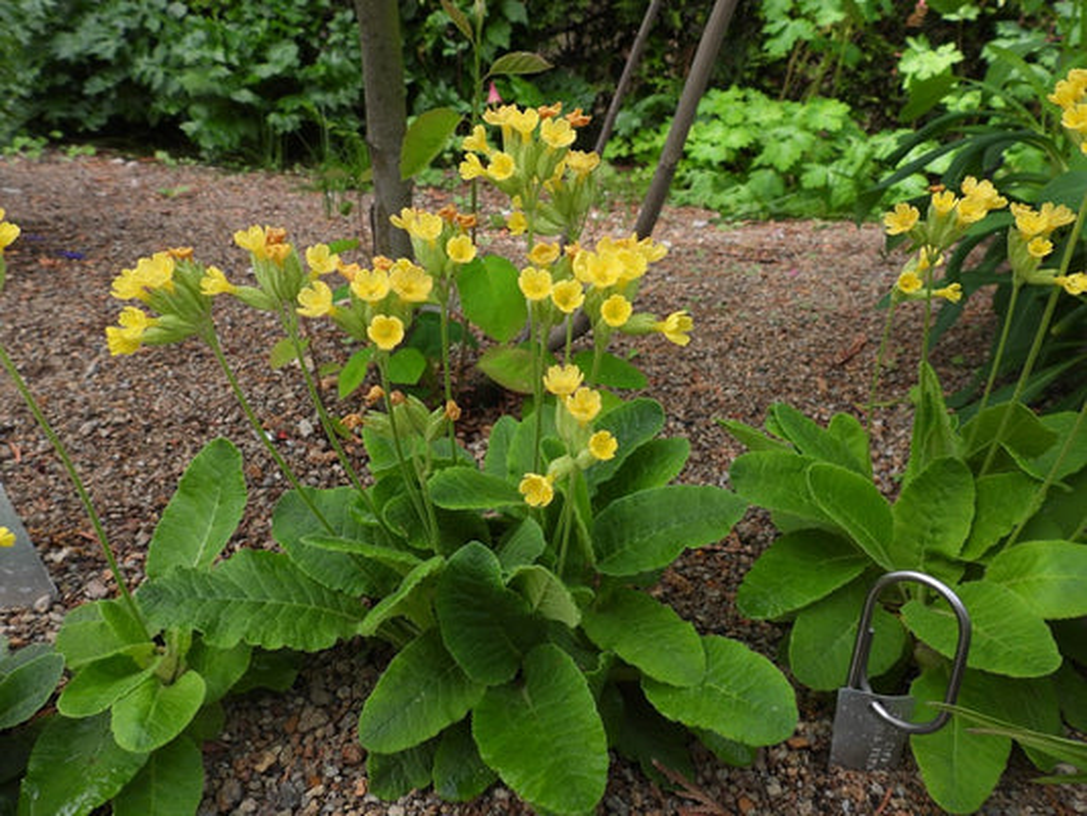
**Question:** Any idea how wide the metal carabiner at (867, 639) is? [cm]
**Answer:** 4.7 cm.

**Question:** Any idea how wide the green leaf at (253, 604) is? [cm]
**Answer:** 4.0 cm.

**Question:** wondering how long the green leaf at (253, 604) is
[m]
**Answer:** 0.095 m.

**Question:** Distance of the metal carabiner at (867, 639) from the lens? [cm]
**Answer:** 44.5 cm.

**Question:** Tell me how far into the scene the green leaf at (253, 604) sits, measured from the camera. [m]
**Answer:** 0.467 m.

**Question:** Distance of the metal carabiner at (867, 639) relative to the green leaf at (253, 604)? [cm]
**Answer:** 25.7 cm.

